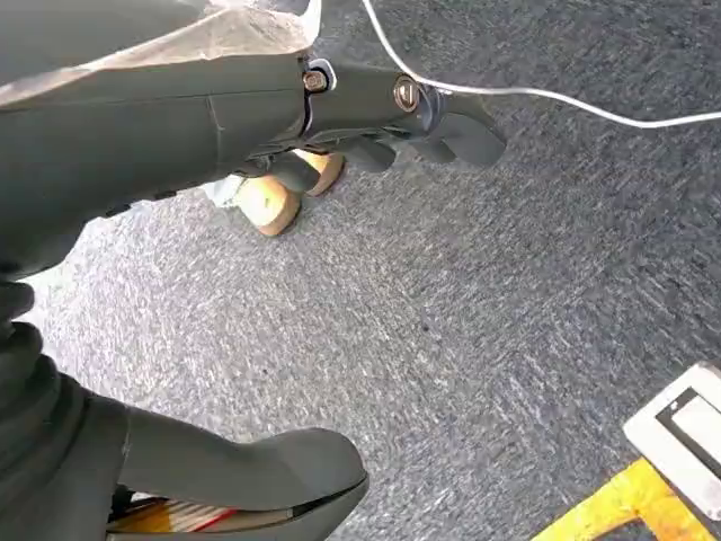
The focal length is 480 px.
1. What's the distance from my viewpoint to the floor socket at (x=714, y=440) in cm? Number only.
48.3
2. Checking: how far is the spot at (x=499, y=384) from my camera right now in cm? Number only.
62.2
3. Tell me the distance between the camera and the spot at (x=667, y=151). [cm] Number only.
62.2
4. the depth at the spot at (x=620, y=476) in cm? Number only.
51.0
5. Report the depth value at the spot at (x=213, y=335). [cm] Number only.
94.8
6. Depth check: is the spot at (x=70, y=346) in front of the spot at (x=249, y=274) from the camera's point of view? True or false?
false
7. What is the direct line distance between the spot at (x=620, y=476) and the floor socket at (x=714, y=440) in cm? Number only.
10.0
